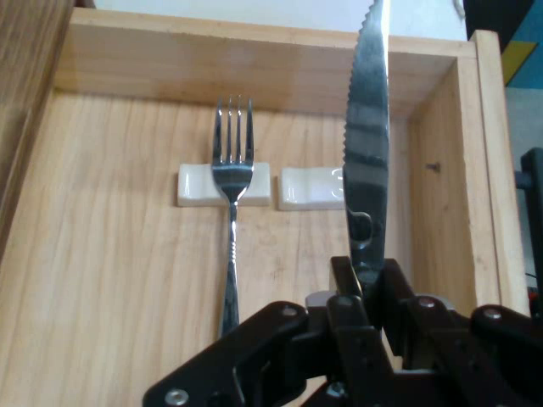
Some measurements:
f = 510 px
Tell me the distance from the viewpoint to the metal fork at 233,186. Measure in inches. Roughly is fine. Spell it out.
Sixteen inches.
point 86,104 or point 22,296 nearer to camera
Point 22,296.
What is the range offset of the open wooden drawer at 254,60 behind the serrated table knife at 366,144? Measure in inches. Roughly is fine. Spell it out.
Ten inches.
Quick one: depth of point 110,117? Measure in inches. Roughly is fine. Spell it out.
Eighteen inches.
